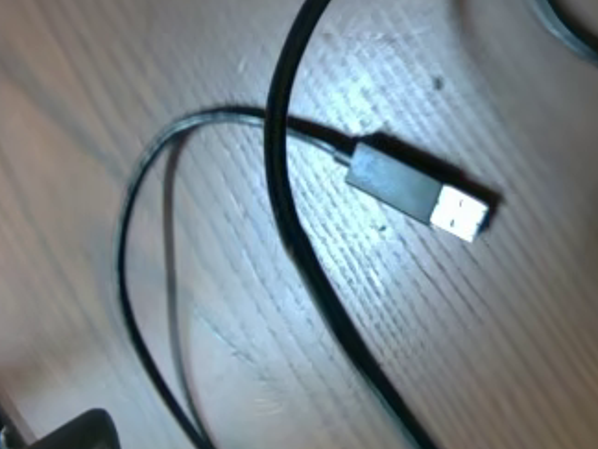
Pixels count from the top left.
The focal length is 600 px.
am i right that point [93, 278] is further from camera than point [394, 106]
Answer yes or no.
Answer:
Yes.
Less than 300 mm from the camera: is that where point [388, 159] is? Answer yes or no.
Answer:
Yes.
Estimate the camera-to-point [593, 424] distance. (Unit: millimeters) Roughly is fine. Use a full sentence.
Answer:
The estimated depth of point [593, 424] from the camera is 155 mm.
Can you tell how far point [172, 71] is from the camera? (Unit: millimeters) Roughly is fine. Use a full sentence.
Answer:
Along the camera's viewing axis, point [172, 71] is 203 mm out.
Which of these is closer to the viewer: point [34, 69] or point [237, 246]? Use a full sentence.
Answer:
Weighing point [34, 69] against point [237, 246] for camera distance, the nearer is point [237, 246].
